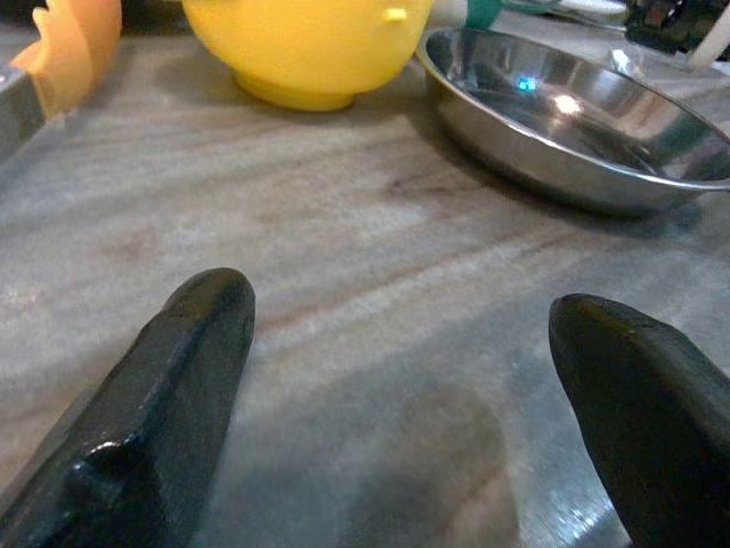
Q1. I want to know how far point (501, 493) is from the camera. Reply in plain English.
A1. Roughly 0.10 m from the viewpoint.

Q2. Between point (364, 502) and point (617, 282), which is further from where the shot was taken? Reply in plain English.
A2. That's point (617, 282).

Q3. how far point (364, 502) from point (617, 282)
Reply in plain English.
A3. Roughly 0.12 m in a straight line.

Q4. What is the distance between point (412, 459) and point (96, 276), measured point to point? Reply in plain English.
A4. approx 0.09 m

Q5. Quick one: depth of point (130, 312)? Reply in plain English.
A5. It's about 0.11 m away.

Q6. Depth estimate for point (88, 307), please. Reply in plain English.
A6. Estimated at 0.10 m.

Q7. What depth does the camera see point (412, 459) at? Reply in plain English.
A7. Depth: 0.10 m.

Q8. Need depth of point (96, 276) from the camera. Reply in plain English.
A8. About 0.11 m.

